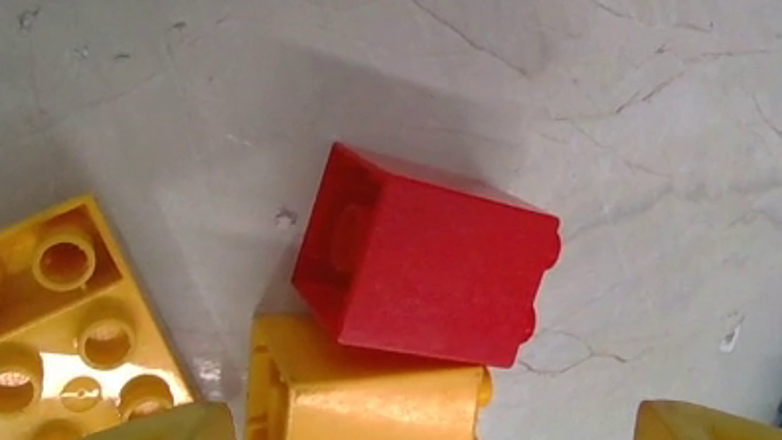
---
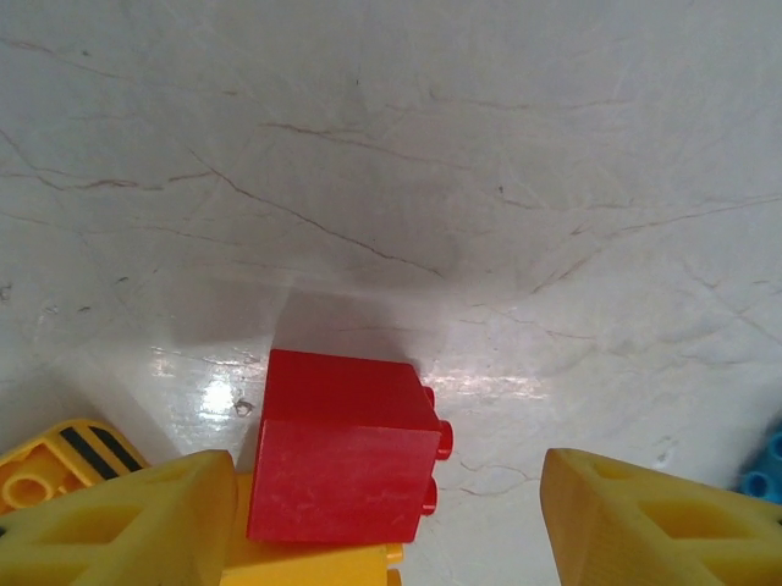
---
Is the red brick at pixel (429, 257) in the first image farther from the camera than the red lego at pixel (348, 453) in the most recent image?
yes
